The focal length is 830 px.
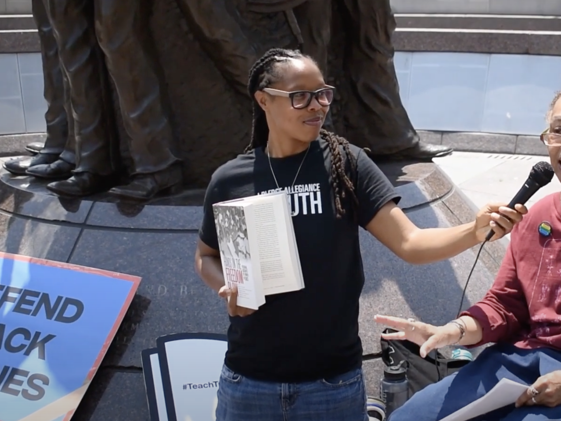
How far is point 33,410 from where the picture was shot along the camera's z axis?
3.11 metres

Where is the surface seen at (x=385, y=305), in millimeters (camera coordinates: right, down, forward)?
(438, 396, 3427)

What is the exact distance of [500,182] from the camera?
7805 mm

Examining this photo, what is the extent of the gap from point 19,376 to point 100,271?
1.65 ft

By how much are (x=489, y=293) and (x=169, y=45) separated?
2.19m

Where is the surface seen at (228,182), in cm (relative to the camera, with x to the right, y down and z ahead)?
(-14, -7, 219)

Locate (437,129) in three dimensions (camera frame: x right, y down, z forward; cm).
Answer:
(182, -95, 955)

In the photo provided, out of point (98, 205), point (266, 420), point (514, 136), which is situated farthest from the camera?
point (514, 136)

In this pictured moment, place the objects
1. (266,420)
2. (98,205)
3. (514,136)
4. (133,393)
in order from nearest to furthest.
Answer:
(266,420) < (133,393) < (98,205) < (514,136)

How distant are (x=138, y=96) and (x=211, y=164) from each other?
489mm

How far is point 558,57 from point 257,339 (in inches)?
308

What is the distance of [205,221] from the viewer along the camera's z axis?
226cm

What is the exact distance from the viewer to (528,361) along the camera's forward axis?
214 cm

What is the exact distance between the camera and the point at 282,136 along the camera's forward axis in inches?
84.5

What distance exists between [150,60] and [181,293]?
1138mm

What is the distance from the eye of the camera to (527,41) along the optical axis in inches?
359

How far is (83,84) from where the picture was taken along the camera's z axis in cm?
393

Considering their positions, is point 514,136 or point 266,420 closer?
point 266,420

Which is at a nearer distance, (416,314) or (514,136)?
(416,314)

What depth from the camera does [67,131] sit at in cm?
458

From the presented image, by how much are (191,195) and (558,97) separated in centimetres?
210

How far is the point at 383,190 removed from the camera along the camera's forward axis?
7.03 feet

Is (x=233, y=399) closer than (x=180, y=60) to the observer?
Yes
